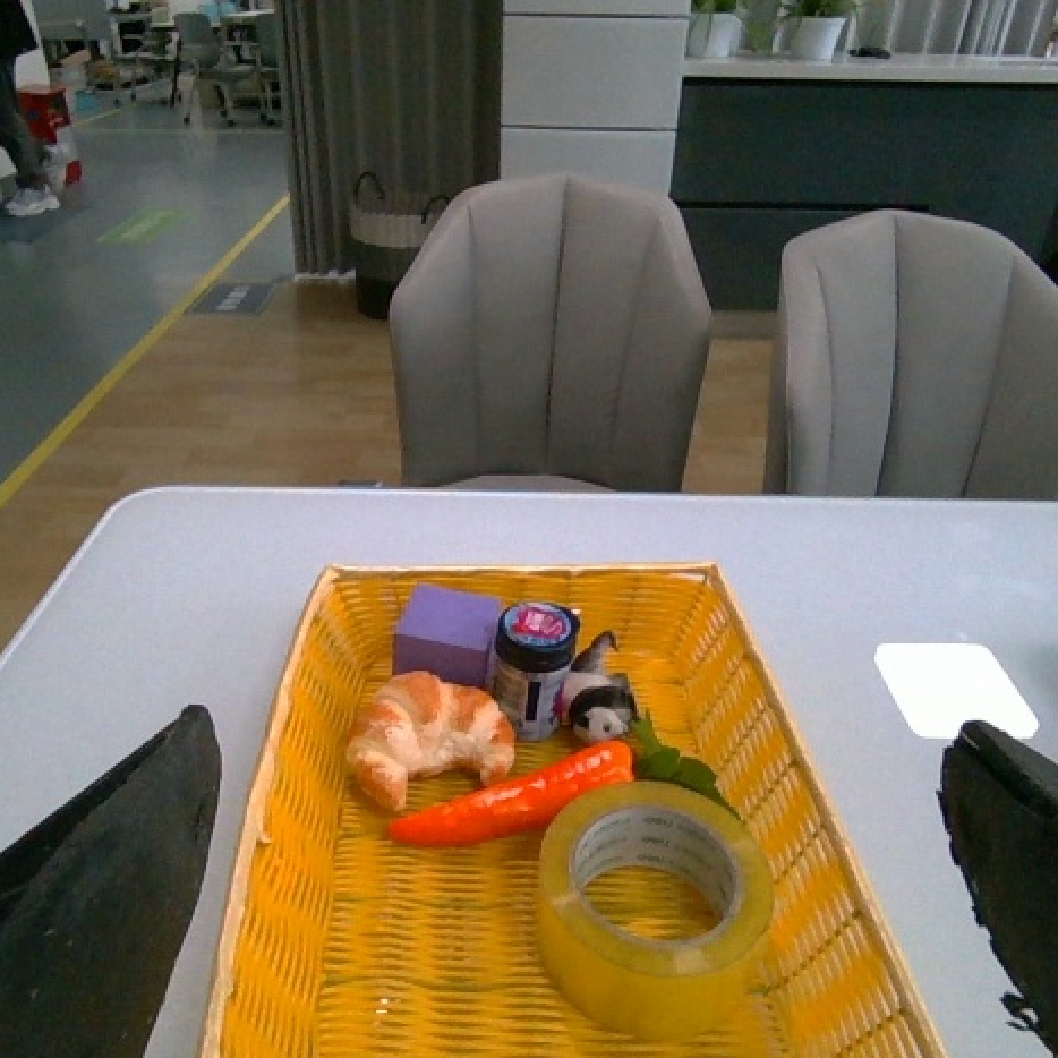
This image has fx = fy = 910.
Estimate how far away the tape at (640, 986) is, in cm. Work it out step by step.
Real size: about 11.7 cm
Edge pixels: (654, 782), (654, 1038)
Size in the image = 1038 - 782 = 256 px
Distance from the camera = focal length * real size / size in the image = 910 * 11.7 / 256 = 41.6 cm
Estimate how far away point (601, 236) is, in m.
1.104
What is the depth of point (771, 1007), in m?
0.421
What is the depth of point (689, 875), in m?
0.467
